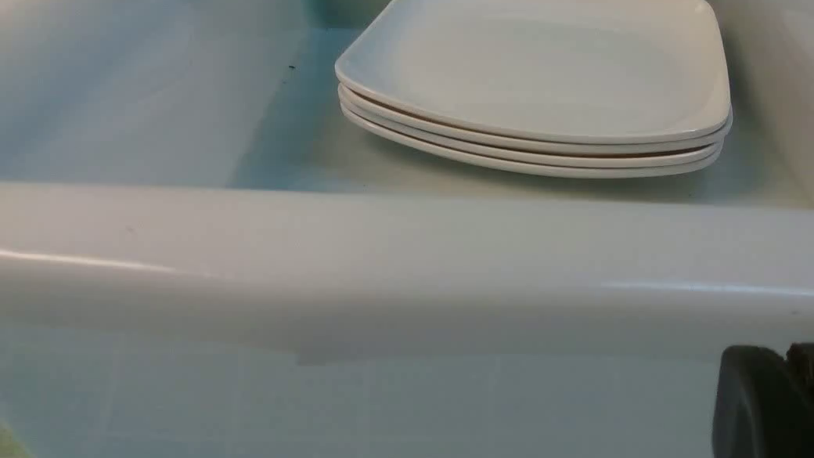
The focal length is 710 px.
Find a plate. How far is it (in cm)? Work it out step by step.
Pixel: (502, 55)
Edge pixels: (359, 37), (727, 80)
Size in the image = sqrt((727 - 359)^2 + (80 - 37)^2) = 371 px
Physical size ≈ 23.0 cm
Depth = focal length * physical size / size in the image = 710 * 23.0 / 371 = 44.0 cm
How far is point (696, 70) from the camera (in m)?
0.449
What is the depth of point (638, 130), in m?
0.380
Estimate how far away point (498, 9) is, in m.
0.518
